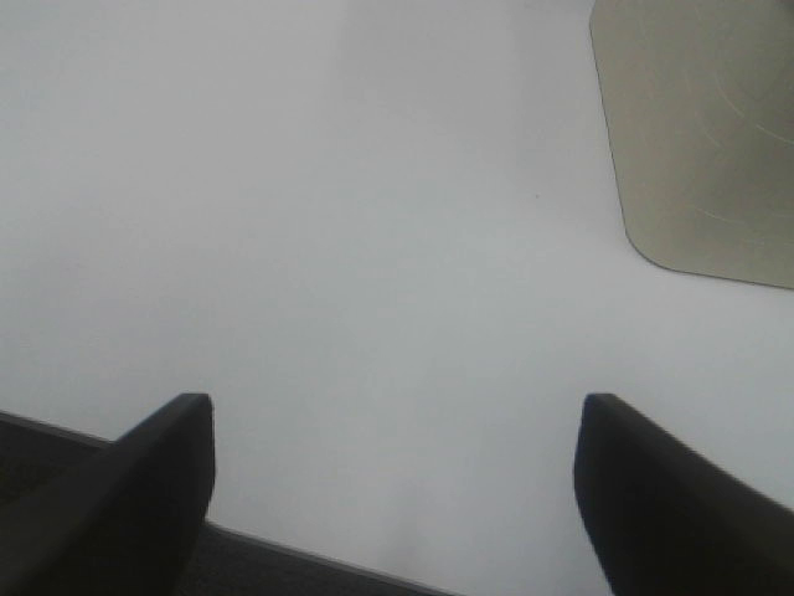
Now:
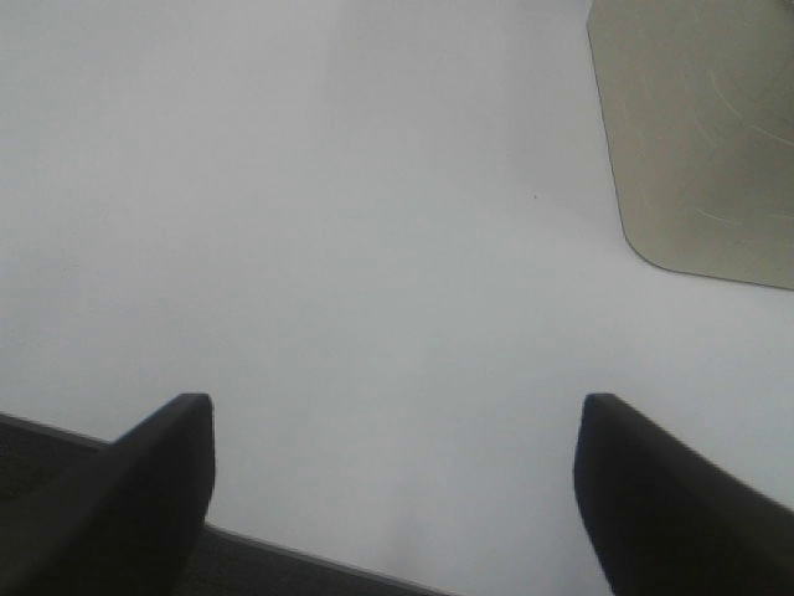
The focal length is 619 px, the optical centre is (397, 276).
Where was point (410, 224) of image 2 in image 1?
[411, 223]
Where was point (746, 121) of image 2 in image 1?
[748, 120]
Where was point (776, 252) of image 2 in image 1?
[778, 252]
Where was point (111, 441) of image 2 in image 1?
[112, 440]
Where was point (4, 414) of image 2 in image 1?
[7, 413]
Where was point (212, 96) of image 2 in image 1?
[214, 95]
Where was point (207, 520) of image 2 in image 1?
[209, 519]
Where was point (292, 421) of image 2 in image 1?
[294, 421]
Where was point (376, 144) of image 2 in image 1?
[378, 144]
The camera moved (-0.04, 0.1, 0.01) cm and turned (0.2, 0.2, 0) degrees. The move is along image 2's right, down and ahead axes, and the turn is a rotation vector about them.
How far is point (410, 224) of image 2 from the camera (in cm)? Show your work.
Match in image 1: (411, 223)
Lens distortion: small
With the camera's turn undone = (411, 223) rotated by (-0.2, -0.2, 0) degrees = (409, 225)
Disparity in x = 409 − 410 = -1 px, too small to triangulate
Depth by eye ≈ 43.2 cm
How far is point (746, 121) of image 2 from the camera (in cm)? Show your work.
Match in image 1: (748, 120)
Lens distortion: small
With the camera's turn undone = (748, 120) rotated by (-0.2, -0.2, 0) degrees = (745, 123)
Disparity in y = 123 − 121 = 2 px, too small to triangulate
Depth by eye ≈ 33.2 cm
